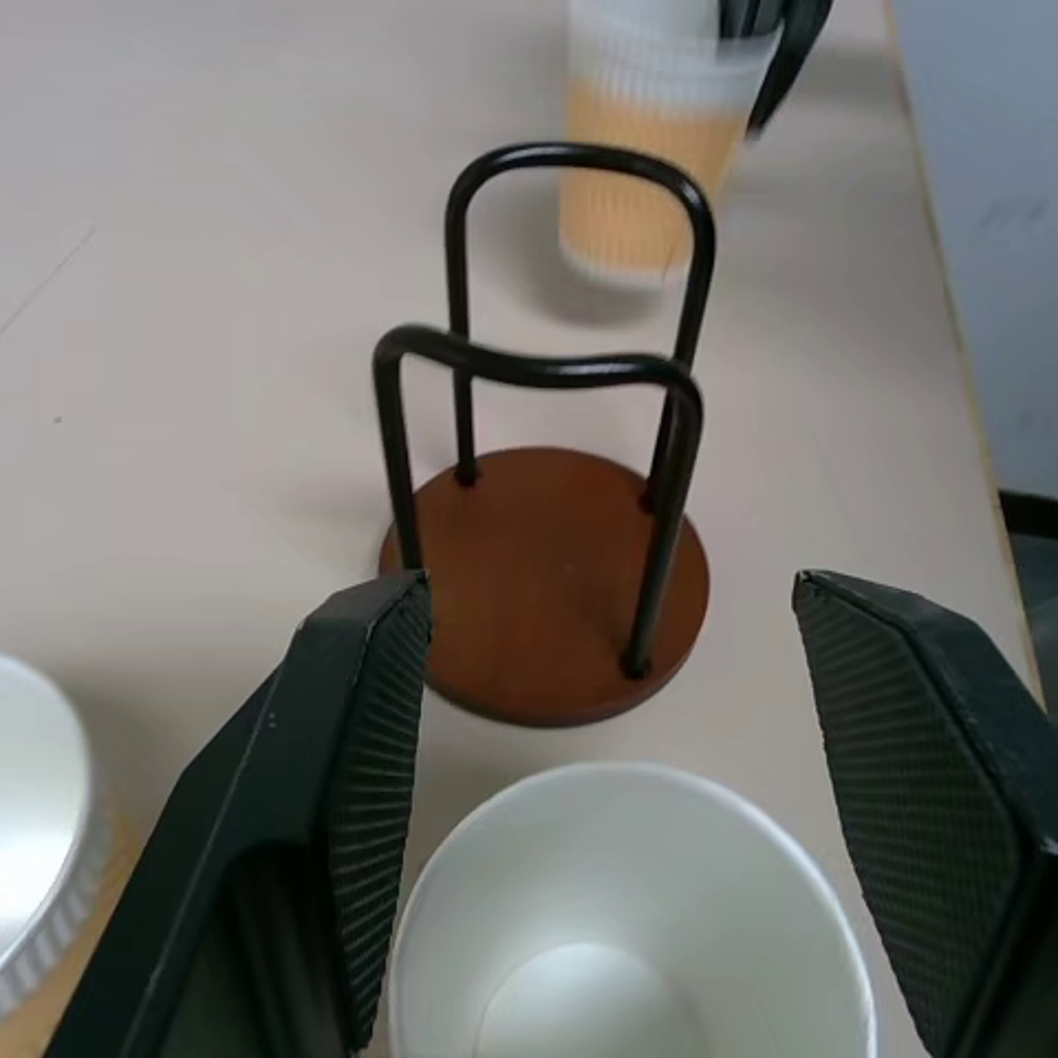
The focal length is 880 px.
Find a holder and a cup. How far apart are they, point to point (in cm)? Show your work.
Holder: at (543, 534), depth ≈ 27.8 cm
Cup: at (616, 909), depth ≈ 19.4 cm
Offset across the image ≈ 8.5 cm
Depth offset = 27.8 - 19.4 = 8.4 cm
Straight-line distance = √(offset across the image² + depth offset²) = √(8.5² + 8.4²) = 12.0 cm
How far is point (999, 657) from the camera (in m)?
0.07
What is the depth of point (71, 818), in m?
0.16
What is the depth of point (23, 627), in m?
0.27
